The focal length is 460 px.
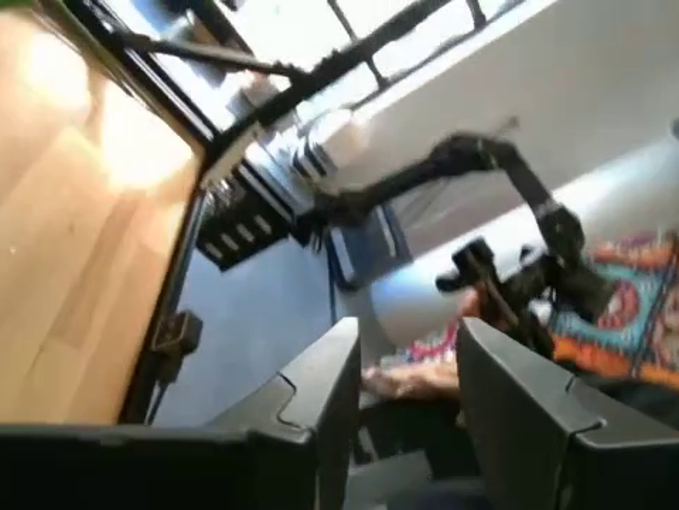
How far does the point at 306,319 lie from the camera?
10.267ft

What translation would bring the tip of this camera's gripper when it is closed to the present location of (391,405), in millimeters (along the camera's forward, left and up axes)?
(1385, -157, -475)

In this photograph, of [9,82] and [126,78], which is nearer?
[9,82]

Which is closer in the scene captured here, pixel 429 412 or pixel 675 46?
pixel 429 412

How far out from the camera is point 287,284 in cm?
313.0

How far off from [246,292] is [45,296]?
2.189 m

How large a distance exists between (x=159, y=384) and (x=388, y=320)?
135.14 inches

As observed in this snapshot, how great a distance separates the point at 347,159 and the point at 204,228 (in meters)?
2.949

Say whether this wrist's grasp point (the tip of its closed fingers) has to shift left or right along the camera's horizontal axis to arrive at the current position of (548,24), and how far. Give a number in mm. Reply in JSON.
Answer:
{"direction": "right", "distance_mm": 1383}

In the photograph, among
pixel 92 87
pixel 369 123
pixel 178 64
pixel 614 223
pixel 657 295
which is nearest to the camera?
pixel 92 87

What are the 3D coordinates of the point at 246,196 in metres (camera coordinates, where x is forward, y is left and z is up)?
(0.953, 0.190, 0.121)

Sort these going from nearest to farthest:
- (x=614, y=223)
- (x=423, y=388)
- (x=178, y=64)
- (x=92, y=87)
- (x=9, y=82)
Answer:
(x=9, y=82), (x=92, y=87), (x=178, y=64), (x=423, y=388), (x=614, y=223)

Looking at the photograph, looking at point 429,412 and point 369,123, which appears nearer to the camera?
point 429,412

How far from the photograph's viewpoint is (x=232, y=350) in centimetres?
228.2

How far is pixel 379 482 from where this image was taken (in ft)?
4.697

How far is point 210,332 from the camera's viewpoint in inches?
86.35

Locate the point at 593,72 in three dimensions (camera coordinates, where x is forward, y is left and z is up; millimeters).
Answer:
(3126, -1773, 1269)

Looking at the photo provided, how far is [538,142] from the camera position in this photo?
347.3cm

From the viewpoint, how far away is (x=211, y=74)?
3.019ft

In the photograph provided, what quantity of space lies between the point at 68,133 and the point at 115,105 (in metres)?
0.125

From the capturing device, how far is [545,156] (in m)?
3.529

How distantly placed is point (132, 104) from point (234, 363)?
1.716 meters

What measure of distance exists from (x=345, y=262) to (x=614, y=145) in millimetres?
2282

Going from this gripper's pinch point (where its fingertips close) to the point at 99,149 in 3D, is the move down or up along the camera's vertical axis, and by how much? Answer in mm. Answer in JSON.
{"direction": "up", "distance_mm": 161}

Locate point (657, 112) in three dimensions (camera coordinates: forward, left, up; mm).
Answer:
(3218, -2298, 1029)

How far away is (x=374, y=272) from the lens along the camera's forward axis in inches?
149.44

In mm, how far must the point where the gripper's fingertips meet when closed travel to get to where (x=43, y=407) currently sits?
430
